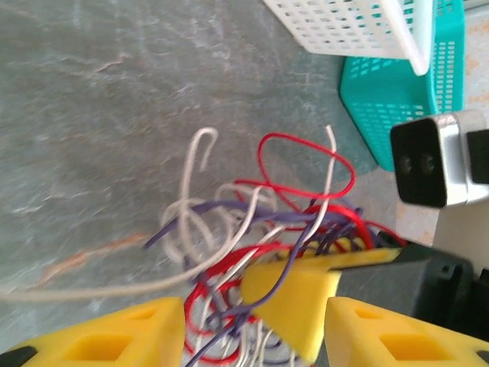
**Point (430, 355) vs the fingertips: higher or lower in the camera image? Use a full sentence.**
In the camera image, point (430, 355) appears lower than the fingertips.

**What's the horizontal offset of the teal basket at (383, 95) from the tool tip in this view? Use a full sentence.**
Compared with the fingertips, the teal basket at (383, 95) sits off to the side by 13.5 cm to the right.

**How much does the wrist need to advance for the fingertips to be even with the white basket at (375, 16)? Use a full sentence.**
Counting only the direction the gripper points, the white basket at (375, 16) is ahead of the jaw tips by 19.0 cm.

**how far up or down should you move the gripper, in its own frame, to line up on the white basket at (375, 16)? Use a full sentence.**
The TCP, moving up or down in gripper coordinates to center on the white basket at (375, 16), needs to go 7.4 cm up.

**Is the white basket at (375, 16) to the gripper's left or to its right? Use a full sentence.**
Horizontally, the white basket at (375, 16) is offset from the gripper to the right.

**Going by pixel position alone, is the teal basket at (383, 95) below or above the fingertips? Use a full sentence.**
The teal basket at (383, 95) appears above the fingertips in the picture.

